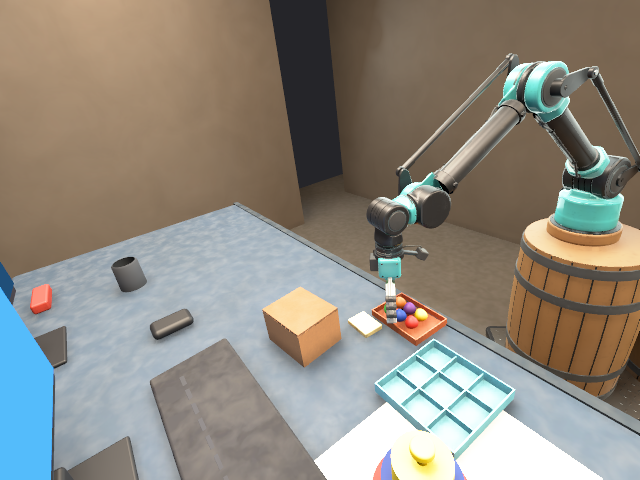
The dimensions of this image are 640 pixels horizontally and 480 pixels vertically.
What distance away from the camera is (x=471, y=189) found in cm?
268.7

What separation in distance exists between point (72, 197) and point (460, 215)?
9.368ft

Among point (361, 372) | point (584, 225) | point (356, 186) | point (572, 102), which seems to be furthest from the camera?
point (356, 186)

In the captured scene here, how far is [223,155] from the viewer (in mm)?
2705

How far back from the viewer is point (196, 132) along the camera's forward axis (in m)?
2.537

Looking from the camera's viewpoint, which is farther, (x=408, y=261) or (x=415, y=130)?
(x=415, y=130)

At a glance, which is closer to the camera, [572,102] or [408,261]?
[572,102]

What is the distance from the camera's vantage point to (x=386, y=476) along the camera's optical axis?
0.469m

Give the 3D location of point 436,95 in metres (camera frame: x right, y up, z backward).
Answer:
(0.902, 1.118, -2.644)

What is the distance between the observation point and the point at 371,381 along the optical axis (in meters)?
0.716

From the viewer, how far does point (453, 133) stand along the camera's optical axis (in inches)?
104.00

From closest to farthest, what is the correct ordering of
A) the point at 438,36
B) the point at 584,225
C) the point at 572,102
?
the point at 584,225 < the point at 572,102 < the point at 438,36

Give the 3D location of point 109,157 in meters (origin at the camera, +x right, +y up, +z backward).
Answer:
(-1.398, 0.548, -2.269)

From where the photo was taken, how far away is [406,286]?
88.30 inches

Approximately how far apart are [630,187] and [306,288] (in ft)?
6.530

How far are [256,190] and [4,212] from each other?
1.644 metres

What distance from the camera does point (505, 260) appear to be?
7.764ft

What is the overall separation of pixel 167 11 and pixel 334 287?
225.6 centimetres

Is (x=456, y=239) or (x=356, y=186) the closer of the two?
(x=456, y=239)

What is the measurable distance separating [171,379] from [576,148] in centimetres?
119.0

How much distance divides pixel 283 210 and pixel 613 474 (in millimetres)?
2852

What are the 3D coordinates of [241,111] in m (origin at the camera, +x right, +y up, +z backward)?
(-0.617, 1.009, -2.683)

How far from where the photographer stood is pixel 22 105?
195.2 centimetres
